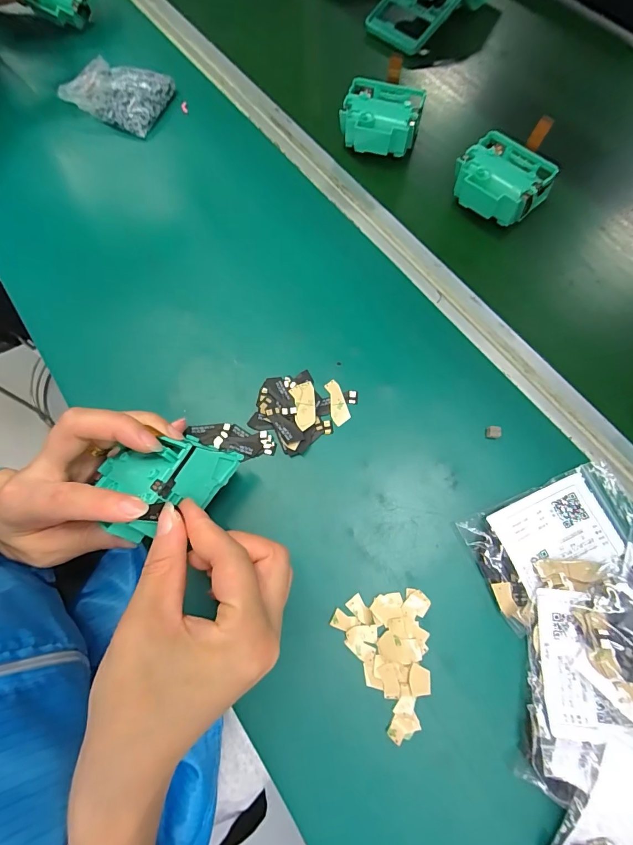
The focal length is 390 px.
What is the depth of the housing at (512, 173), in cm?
35.3
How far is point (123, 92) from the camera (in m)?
0.404
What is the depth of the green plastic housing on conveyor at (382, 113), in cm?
38.7
